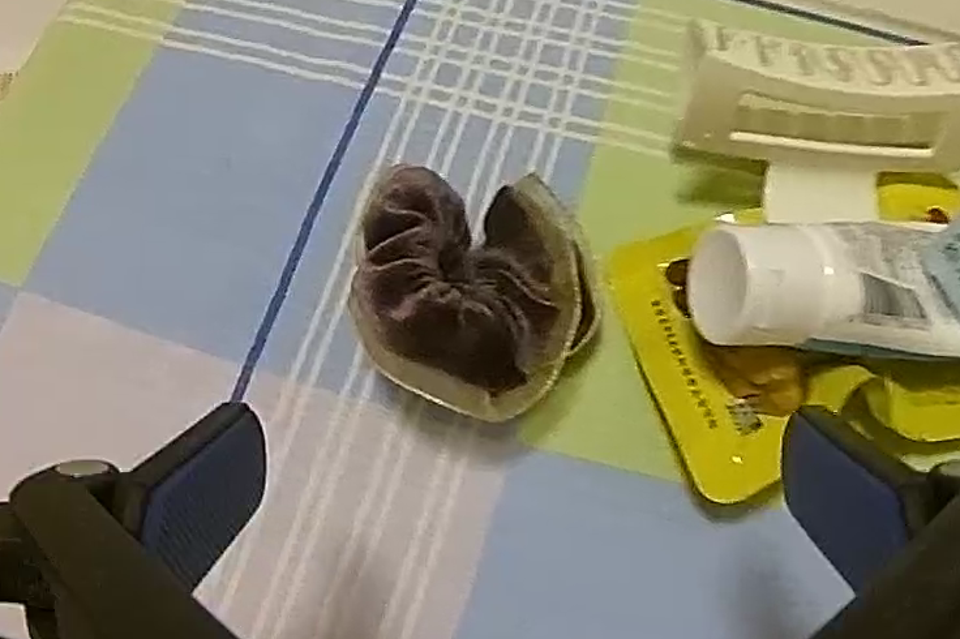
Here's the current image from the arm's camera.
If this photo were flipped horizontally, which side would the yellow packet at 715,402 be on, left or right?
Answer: left
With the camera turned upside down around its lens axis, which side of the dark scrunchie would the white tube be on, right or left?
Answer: left
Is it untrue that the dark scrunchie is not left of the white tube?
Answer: yes
